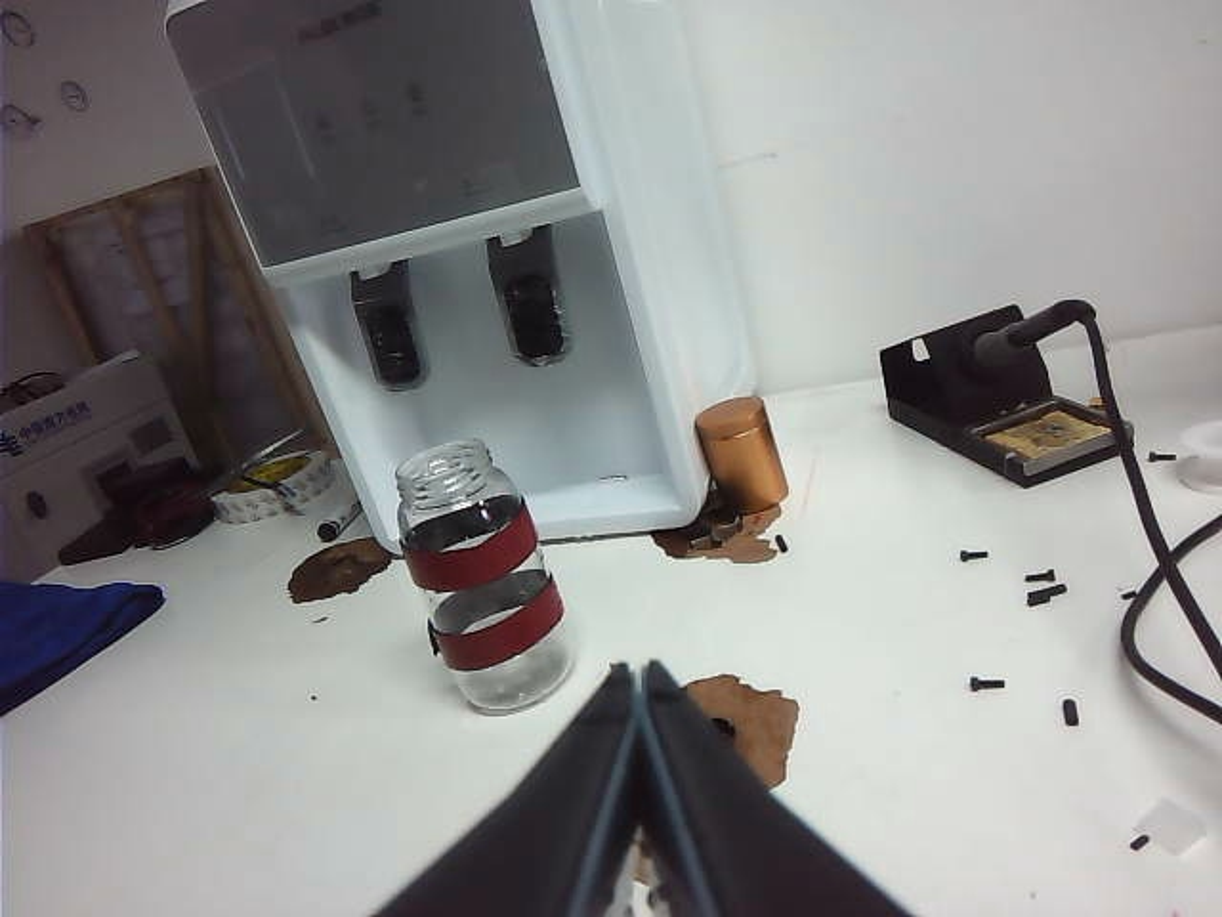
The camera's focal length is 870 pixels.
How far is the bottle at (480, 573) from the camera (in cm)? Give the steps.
Actual span ~ 13.2 cm
Edge pixels: (438, 448), (524, 705)
Span in the image = sqrt((524 - 438)**2 + (705 - 448)**2) = 271 px
Distance = focal length * actual span / span in the image = 870 * 13.2 / 271 = 42.4 cm
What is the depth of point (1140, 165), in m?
0.623
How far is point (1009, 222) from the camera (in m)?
0.662
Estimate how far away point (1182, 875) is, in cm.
26.0
